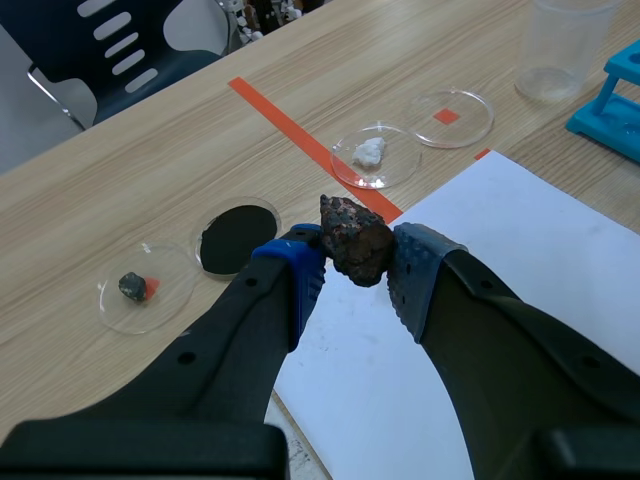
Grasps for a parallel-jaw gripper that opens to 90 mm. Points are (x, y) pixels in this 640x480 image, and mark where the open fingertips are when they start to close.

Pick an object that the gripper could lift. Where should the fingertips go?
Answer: [[356, 145], [391, 164]]

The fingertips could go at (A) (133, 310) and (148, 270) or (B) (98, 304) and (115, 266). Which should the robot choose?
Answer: A

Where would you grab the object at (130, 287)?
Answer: [[119, 307], [155, 272]]

